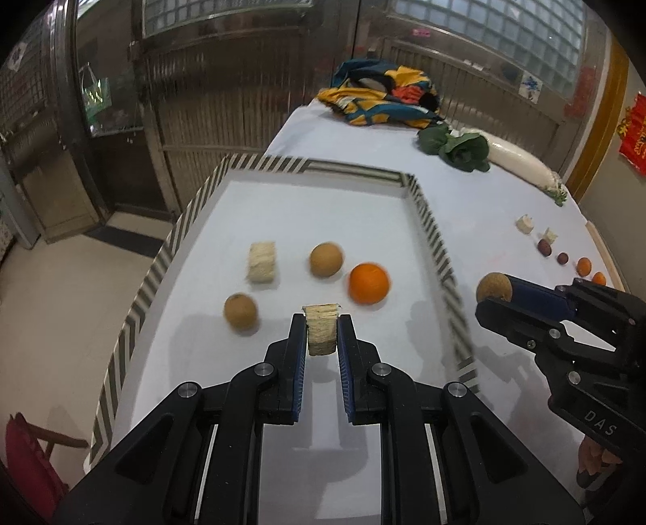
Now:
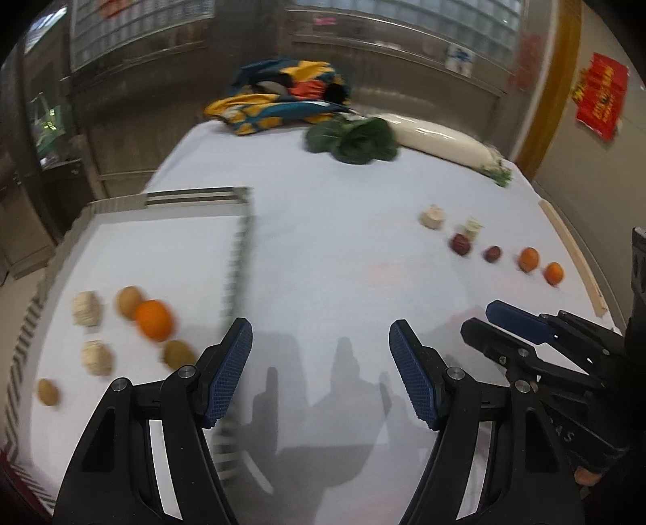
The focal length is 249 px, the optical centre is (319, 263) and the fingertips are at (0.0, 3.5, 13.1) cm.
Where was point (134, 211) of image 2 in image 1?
[284, 174]
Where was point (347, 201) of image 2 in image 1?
[468, 201]
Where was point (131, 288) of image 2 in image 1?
[329, 245]
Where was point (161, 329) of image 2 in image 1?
[382, 288]
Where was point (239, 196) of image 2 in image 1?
[402, 181]
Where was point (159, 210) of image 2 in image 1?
[317, 178]
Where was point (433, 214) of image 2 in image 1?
[527, 222]
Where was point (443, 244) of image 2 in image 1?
[533, 246]
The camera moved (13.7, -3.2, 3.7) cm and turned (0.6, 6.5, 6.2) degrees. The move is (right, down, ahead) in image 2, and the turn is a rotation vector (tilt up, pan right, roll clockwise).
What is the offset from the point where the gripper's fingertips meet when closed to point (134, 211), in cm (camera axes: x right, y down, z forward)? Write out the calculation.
In image 1: (284, 174)
Lens distortion: too large to triangulate
Depth by eye ~ 23.1 cm
Right of the camera ~ -22.0 cm
Down from the camera ~ -6.3 cm
From the fingertips = (right, down, depth) - fingertips = (-22.0, -6.3, 23.1) - (0.0, 3.5, 13.1) = (-22.0, -9.8, 10.0) cm
Between the fingers? no
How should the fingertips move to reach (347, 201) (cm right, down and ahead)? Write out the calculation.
In image 1: (468, 201)
Lens distortion: too large to triangulate
Depth by eye ~ 29.6 cm
Right of the camera ~ 3.3 cm
Down from the camera ~ -7.6 cm
From the fingertips = (right, down, depth) - fingertips = (3.3, -7.6, 29.6) - (0.0, 3.5, 13.1) = (3.3, -11.1, 16.5) cm
Between the fingers? no
